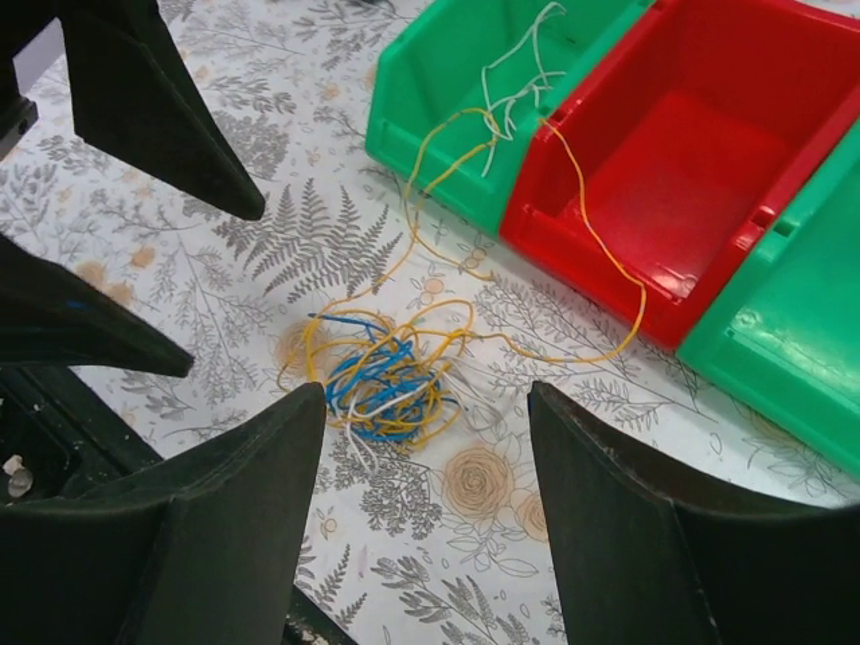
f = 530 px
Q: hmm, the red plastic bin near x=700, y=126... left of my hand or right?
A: right
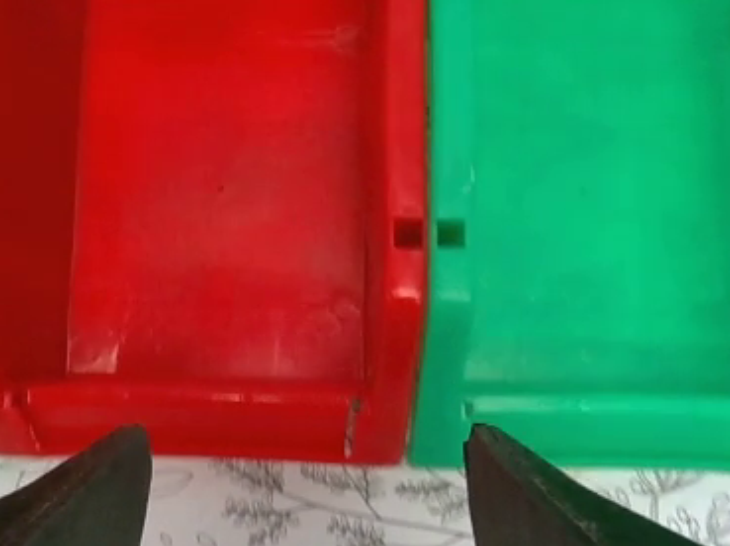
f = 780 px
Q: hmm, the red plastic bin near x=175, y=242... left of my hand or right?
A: left
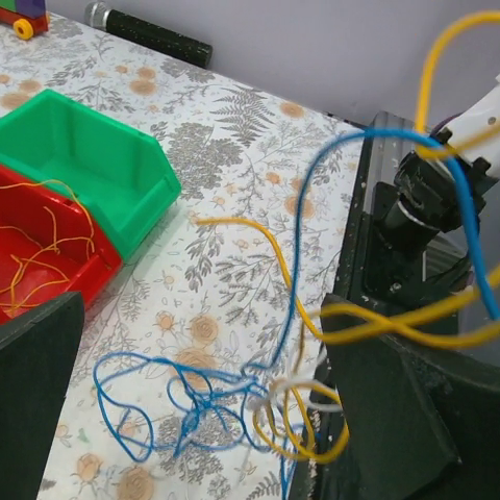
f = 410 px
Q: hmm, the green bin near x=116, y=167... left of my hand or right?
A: left
